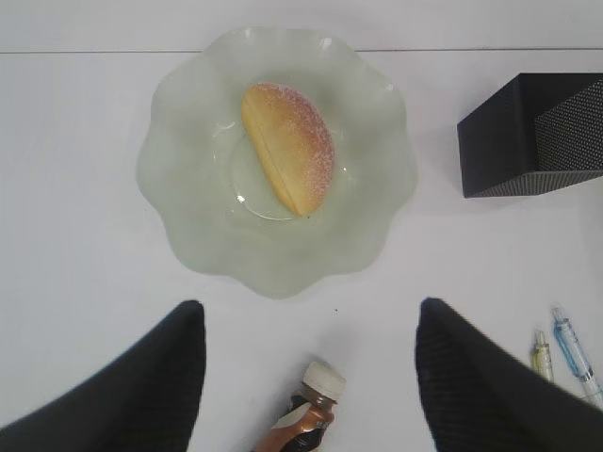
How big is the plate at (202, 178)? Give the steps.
True span ~ 21.2 cm
Edges: (152, 112), (403, 203)
Apparent span = sqrt((403 - 152)**2 + (203 - 112)**2) = 267 px
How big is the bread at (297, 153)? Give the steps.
True span ~ 10.8 cm
Edges: (267, 84), (319, 205)
Apparent span = sqrt((319 - 267)**2 + (205 - 84)**2) = 132 px
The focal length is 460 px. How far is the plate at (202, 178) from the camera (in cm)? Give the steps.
Distance = focal length * true span / apparent span = 460 * 21.2 / 267 = 36.5 cm
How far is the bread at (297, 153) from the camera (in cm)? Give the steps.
Distance = focal length * true span / apparent span = 460 * 10.8 / 132 = 37.6 cm
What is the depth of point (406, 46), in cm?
44.7
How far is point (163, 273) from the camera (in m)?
0.40
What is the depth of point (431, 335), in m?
0.11
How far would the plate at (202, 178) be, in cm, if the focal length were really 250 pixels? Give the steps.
Distance = focal length * true span / apparent span = 250 * 21.2 / 267 = 19.9 cm
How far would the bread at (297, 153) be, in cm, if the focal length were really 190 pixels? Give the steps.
Distance = focal length * true span / apparent span = 190 * 10.8 / 132 = 15.5 cm
